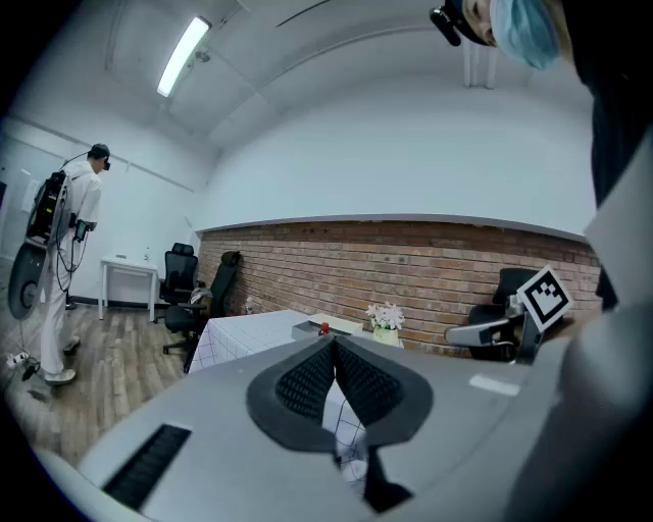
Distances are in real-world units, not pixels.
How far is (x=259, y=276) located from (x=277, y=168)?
105.3 centimetres

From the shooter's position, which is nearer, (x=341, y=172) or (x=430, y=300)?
(x=430, y=300)

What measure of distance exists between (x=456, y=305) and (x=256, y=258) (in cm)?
159.3

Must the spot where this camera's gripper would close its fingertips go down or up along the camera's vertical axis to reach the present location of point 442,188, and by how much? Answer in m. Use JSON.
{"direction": "up", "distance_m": 0.434}

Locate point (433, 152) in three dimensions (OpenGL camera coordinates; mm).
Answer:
(616, 635, -687)

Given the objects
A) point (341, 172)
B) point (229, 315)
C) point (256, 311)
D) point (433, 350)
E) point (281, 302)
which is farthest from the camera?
point (229, 315)

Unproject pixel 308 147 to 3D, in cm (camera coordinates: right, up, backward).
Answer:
(-16.8, 99.7, -117.0)

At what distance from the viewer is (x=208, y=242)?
6.900 ft

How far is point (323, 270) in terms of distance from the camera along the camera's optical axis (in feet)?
3.471

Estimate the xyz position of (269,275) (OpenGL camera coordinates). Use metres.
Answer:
(-0.505, -0.134, -1.293)

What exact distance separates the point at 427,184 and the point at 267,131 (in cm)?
213.3

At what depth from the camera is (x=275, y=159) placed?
1.366 metres

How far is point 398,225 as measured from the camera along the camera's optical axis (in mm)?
876

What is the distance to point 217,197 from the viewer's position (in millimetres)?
1933

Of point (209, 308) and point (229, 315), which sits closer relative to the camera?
point (209, 308)

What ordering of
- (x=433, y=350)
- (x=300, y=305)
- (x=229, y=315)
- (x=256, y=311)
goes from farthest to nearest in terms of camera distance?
(x=229, y=315), (x=256, y=311), (x=300, y=305), (x=433, y=350)

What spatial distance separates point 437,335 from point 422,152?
1.051m

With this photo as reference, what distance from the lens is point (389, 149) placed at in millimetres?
818

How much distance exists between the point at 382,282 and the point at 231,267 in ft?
4.545

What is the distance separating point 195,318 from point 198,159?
9.424ft

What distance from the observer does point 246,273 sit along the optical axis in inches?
57.54

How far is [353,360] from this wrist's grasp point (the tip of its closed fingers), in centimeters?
3.0

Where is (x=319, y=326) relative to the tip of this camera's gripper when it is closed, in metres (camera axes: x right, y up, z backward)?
(-0.046, -0.267, -0.598)

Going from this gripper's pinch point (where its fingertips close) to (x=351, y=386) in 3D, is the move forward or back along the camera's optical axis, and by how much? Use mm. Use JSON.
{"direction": "back", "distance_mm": 28}

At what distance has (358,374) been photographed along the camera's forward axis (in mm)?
77

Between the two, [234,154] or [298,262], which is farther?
[234,154]

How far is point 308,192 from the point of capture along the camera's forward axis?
1066 mm
